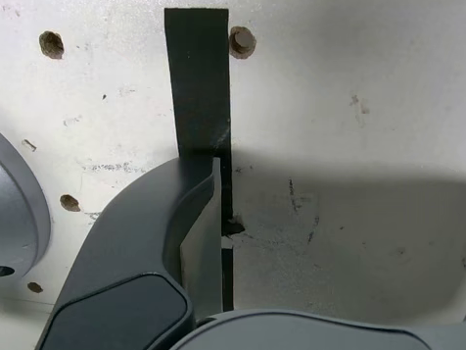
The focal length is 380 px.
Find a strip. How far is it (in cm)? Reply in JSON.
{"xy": [196, 80], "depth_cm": 12.1}
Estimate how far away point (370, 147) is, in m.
0.123
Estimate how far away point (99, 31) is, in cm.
11.7
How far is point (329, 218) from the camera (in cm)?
14.2
